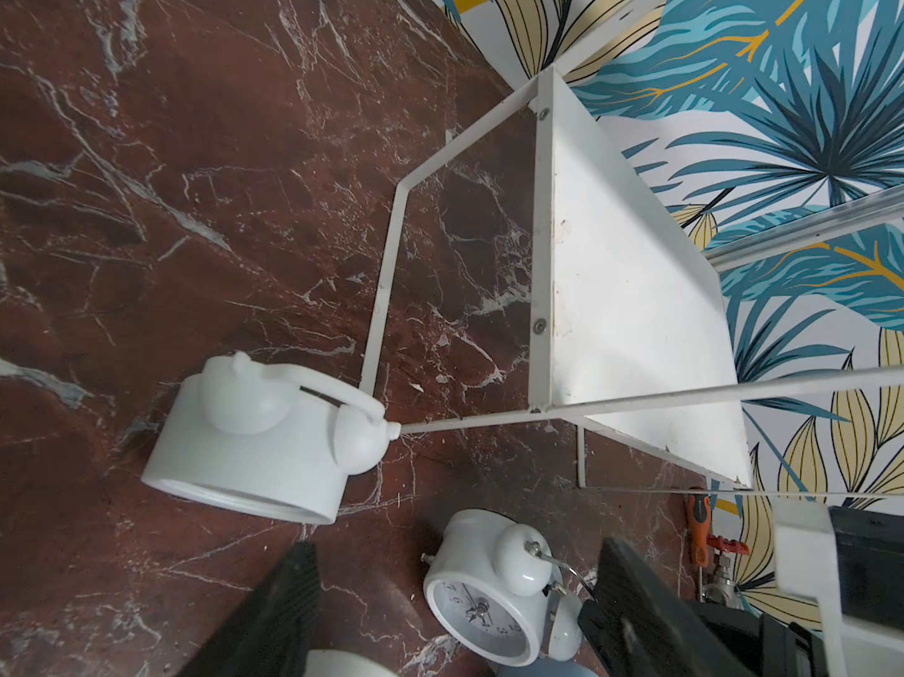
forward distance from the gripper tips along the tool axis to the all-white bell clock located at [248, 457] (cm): 6.2
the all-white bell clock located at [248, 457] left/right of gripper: left
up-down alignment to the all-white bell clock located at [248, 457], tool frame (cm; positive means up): -3.3
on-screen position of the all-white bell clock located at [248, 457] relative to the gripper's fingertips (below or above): above
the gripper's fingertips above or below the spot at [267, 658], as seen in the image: above
